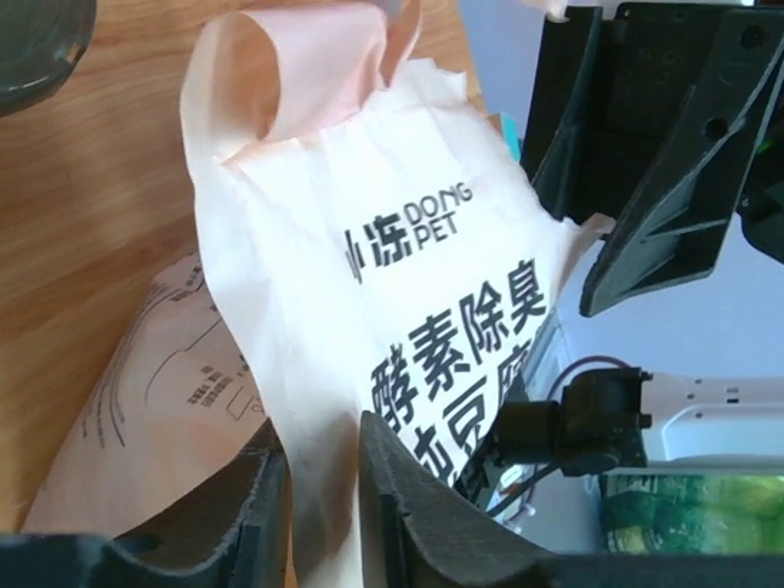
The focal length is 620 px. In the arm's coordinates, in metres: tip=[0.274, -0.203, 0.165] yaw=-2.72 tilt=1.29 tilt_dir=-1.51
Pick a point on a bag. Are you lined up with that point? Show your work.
Bag: at (388, 256)
Spot straight below the gripper: (324, 421)
Offset right in the picture ≈ 0.016 m
Offset up in the picture ≈ 0.045 m
Picture right, in the arm's axes = (cos(yaw), sin(yaw)) = (cos(-2.72), sin(-2.72)) = (-0.912, -0.409)
Picture up, in the arm's axes = (-sin(yaw), cos(yaw)) = (0.409, -0.912)
Move = offset right · picture right + offset up · picture up = 0.016 · (-0.912, -0.409) + 0.045 · (0.409, -0.912) = (0.004, -0.048) m
Target = tip + move = (0.274, -0.203) + (0.004, -0.048) = (0.278, -0.251) m
Length of the move = √(0.004² + (-0.048)²) = 0.048 m
Lined up (within 0.02 m)? 0.048 ≥ 0.02, so no
